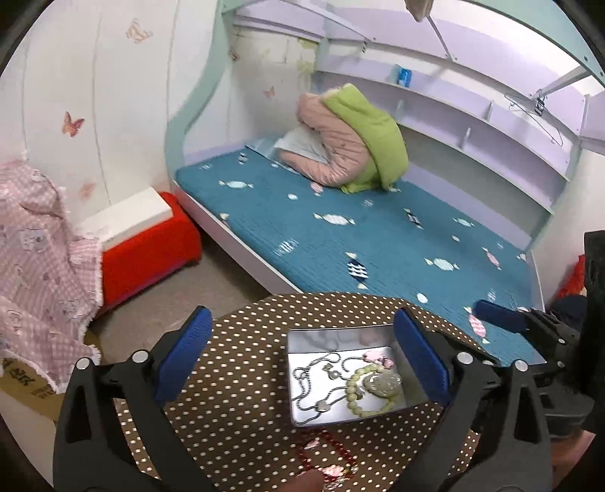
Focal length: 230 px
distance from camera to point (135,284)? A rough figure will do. 89 centimetres.
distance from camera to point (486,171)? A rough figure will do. 105 centimetres.
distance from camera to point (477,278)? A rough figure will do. 81 centimetres.
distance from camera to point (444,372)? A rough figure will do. 6 centimetres.
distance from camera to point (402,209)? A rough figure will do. 115 centimetres.
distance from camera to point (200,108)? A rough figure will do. 102 centimetres.
